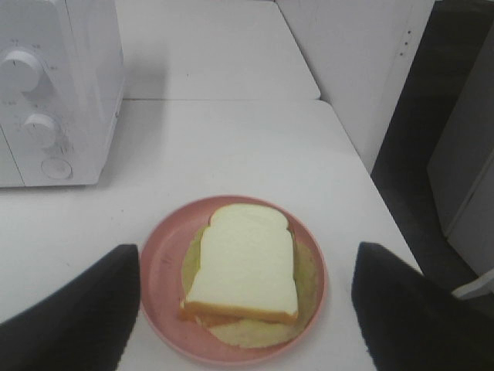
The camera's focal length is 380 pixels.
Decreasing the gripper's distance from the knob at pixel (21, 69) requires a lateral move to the left.
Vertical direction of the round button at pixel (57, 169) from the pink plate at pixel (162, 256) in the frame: up
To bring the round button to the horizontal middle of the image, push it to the right.
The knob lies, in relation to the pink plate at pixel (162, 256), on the left side of it in the image.
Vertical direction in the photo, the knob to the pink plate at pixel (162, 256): down.
